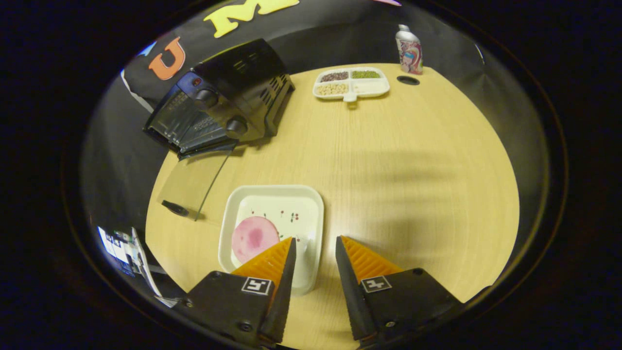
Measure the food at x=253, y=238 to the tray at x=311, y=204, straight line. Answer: 0.091 m
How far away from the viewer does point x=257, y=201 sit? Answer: 0.208 m
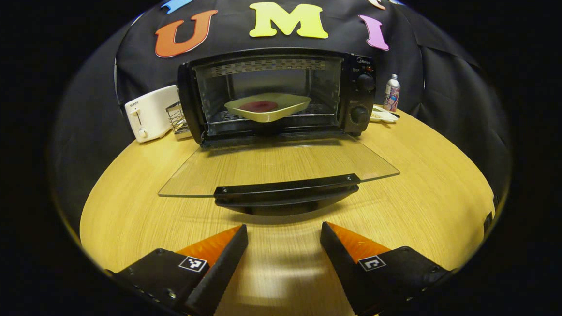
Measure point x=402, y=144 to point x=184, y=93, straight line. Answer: 0.435 m
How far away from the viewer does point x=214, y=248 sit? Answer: 0.089 m
